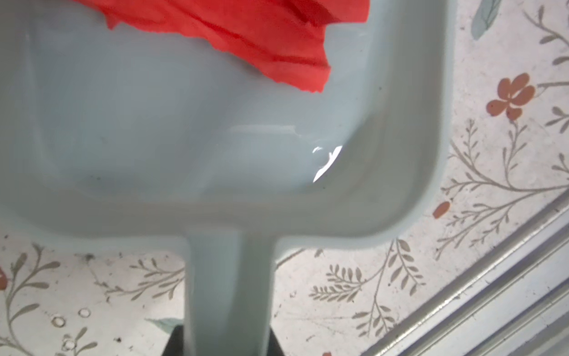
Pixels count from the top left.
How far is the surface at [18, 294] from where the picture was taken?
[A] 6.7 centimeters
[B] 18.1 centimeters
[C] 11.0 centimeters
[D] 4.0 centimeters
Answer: C
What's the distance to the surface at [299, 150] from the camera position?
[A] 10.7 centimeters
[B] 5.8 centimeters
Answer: A
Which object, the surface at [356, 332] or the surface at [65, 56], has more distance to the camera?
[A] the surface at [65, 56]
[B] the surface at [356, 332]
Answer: B
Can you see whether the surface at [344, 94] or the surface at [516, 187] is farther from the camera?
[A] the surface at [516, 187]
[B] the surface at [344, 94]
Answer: A
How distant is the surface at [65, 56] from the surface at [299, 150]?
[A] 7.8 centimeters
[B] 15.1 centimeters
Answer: A
